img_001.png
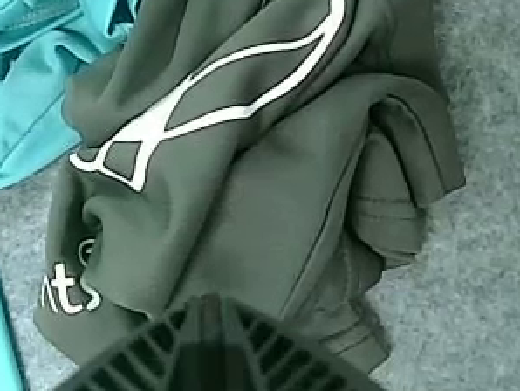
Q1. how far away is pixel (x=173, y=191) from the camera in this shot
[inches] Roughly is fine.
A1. 8 inches

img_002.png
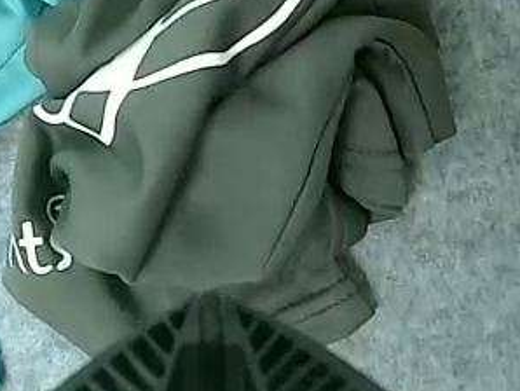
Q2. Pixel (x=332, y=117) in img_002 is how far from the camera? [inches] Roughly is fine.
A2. 8 inches

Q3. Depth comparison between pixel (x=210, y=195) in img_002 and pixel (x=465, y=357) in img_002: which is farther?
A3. Pixel (x=465, y=357) in img_002

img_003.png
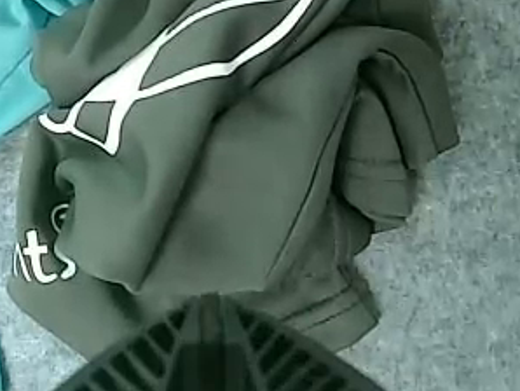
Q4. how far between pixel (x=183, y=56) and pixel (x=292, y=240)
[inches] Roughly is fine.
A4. 2 inches

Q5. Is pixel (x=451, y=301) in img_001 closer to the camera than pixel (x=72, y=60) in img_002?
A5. No

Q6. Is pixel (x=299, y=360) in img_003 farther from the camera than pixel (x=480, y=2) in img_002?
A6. No

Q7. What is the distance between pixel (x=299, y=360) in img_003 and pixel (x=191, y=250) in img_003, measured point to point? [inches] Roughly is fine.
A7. 4 inches

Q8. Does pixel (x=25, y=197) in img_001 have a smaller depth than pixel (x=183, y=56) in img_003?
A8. No

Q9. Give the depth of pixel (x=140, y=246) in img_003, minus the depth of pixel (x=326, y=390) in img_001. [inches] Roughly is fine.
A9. 4 inches

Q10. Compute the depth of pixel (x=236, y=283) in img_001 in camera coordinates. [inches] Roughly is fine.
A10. 9 inches

